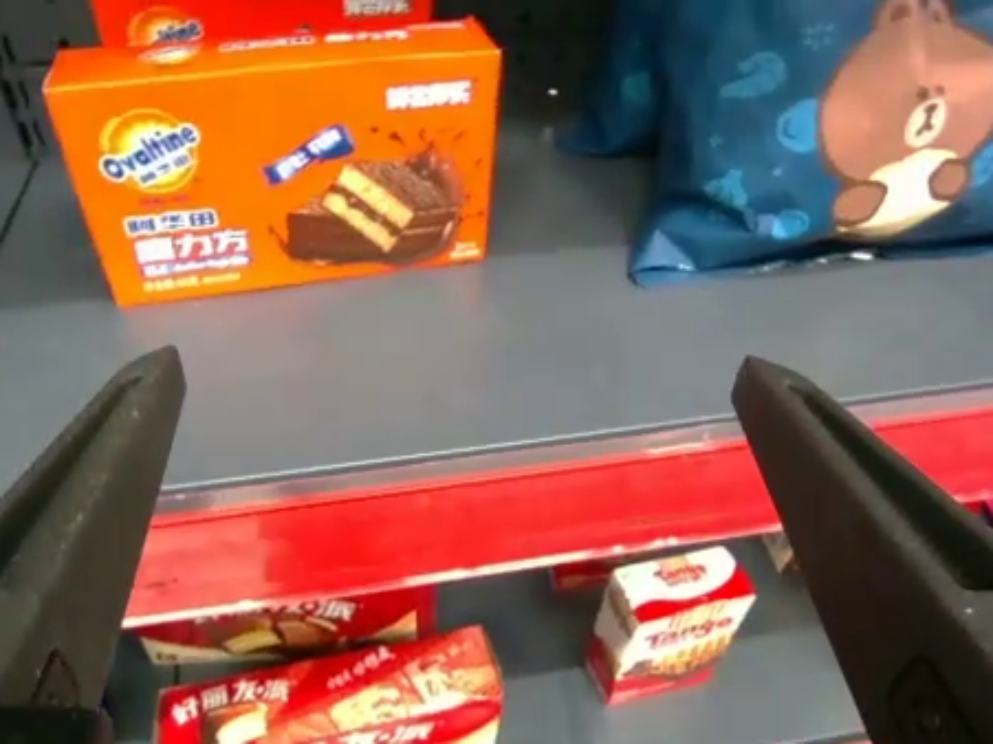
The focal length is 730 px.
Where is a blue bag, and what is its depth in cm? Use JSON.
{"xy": [853, 108], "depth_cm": 29.5}
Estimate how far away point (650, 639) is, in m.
0.538
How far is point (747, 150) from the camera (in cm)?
31.1
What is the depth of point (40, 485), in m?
0.089
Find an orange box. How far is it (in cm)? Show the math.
Position in the image: (280, 157)
Opposite edges: (73, 180), (495, 147)
Size in pixels = √((495 − 73)² + (180 − 147)²) = 423 px
Real size ≈ 17.5 cm
Depth = focal length × real size / size in pixels = 730 × 17.5 / 423 = 30.2 cm
